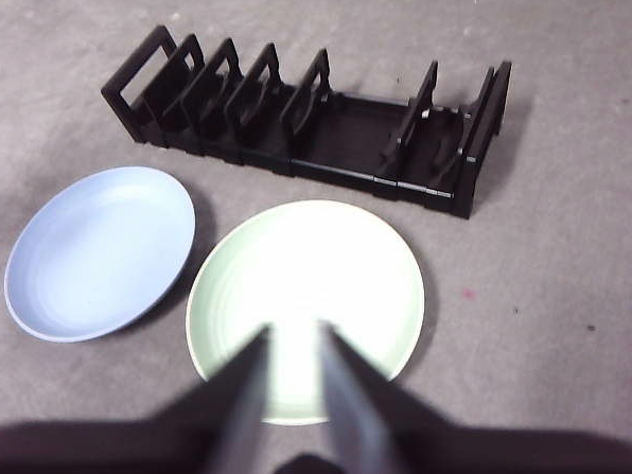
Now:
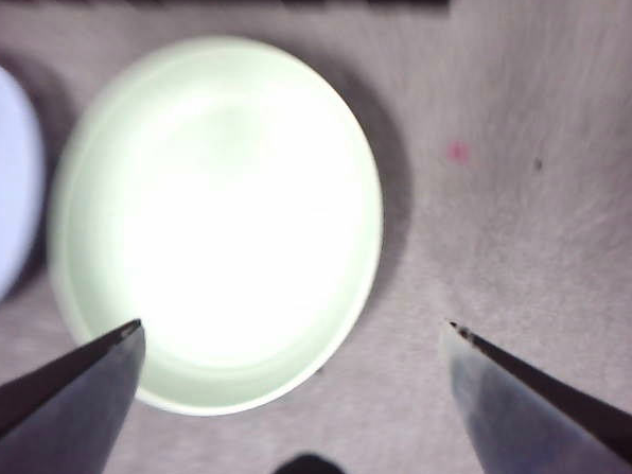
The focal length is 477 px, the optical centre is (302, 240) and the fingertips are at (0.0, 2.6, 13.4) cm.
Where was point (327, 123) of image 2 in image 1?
[392, 261]
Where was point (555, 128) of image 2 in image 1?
[526, 292]
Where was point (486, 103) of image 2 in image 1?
[487, 272]
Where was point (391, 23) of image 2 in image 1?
[435, 220]
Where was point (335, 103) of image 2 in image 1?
[400, 250]
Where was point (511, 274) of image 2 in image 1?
[497, 370]
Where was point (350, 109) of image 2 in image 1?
[412, 253]
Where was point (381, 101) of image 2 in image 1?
[425, 258]
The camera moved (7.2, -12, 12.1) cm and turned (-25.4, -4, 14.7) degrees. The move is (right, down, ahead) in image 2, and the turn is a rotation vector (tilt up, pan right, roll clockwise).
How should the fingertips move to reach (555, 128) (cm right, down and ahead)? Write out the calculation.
Match in image 1: (526, 292)
Lens distortion: small
Without the rotation = (526, 292) rotated by (25.4, 4, -14.7) degrees = (566, 1)
Disparity in y = 1 − 128 = -127 px
Pixels from centre = 1 − 240 = -239 px
Depth = (focal length × move down − pixels from centre × move ahead) ÷ disparity = (477 × (-12) − (-239) × 12.1) ÷ (-127) = (-5724 − (-2891.9)) ÷ (-127) = -2832.1 ÷ (-127) = 22.3 cm
Right of the camera = (x − centre x) × depth ÷ focal length = (555 − 302) × 22.3 ÷ 477 = 11.8 cm
Down from the camera = (y − centre y) × depth ÷ focal length = (128 − 240) × 22.3 ÷ 477 = -5.2 cm
From the fingertips = (right, down, depth) − fingertips = (11.8, -5.2, 22.3) − (0.0, 2.6, 13.4) = (11.8, -7.8, 8.9) cm
Between the fingers? no
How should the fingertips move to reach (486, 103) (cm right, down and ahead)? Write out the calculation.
Match in image 1: (487, 272)
Lens distortion: small
Without the rotation = (487, 272) rotated by (25.4, 4, -14.7) degrees = (520, -11)
Disparity in y = -11 − 103 = -114 px
Pixels from centre = -11 − 240 = -251 px
Depth = (focal length × move down − pixels from centre × move ahead) ÷ disparity = (477 × (-12) − (-251) × 12.1) ÷ (-114) = (-5724 − (-3037.1)) ÷ (-114) = -2686.9 ÷ (-114) = 23.6 cm
Right of the camera = (x − centre x) × depth ÷ focal length = (486 − 302) × 23.6 ÷ 477 = 9.1 cm
Down from the camera = (y − centre y) × depth ÷ focal length = (103 − 240) × 23.6 ÷ 477 = -6.8 cm
From the fingertips = (right, down, depth) − fingertips = (9.1, -6.8, 23.6) − (0.0, 2.6, 13.4) = (9.1, -9.4, 10.2) cm
Between the fingers? no
